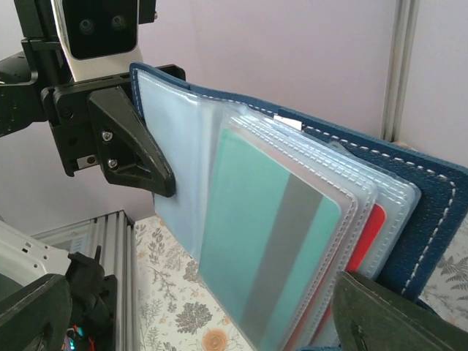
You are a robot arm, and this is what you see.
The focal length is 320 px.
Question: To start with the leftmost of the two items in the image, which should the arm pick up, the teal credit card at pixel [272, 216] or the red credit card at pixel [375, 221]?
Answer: The teal credit card.

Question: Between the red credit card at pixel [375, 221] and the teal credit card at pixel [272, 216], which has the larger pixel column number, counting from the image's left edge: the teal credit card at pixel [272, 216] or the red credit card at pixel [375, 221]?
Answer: The red credit card.

